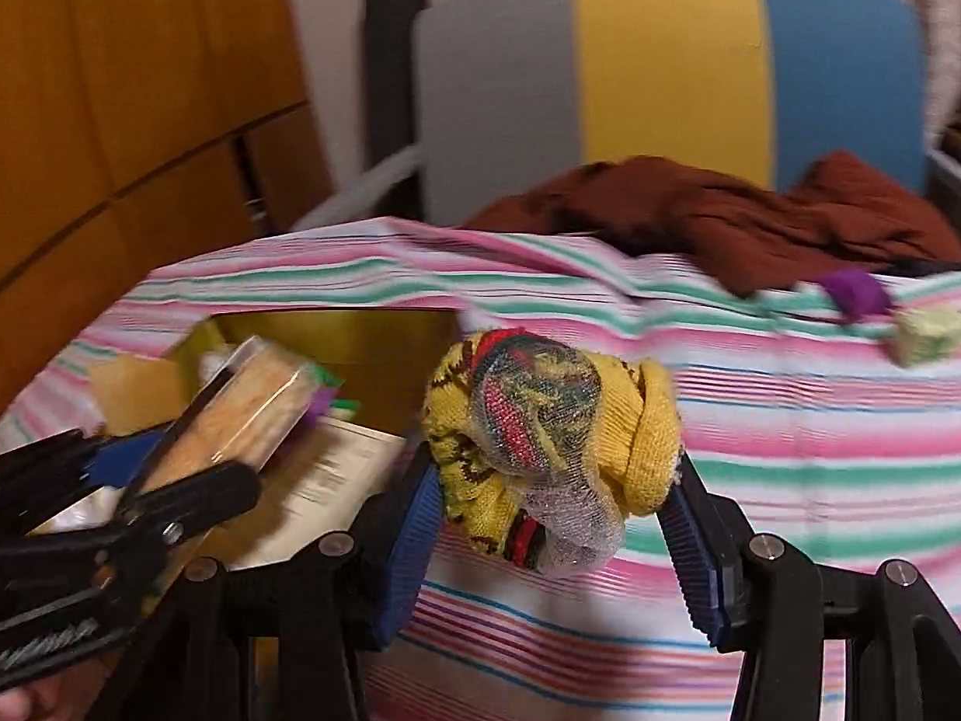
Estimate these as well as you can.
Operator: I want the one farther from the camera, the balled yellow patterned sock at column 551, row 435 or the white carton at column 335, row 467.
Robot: the white carton
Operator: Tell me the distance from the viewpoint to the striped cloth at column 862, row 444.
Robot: 22.8 centimetres
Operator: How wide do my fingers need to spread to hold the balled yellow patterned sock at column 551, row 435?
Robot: 5.6 centimetres
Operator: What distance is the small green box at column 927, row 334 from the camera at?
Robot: 25.6 centimetres
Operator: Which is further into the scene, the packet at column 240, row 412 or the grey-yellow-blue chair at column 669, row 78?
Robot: the grey-yellow-blue chair
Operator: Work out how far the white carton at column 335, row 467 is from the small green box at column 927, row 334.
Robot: 36.9 centimetres
